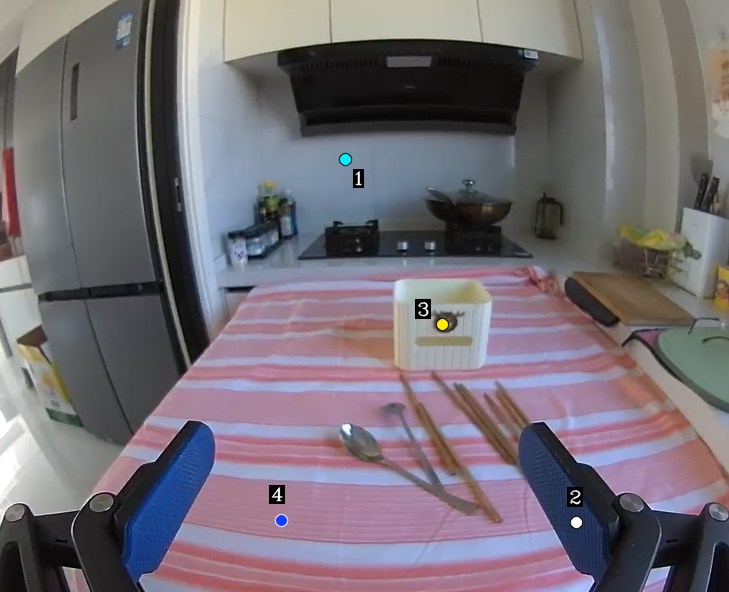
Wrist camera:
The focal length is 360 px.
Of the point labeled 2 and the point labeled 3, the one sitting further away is the point labeled 3.
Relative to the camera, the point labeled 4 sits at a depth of 32 cm.
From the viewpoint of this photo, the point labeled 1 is 148 cm away.
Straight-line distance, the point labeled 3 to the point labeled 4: 38 cm.
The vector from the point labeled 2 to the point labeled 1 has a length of 156 cm.
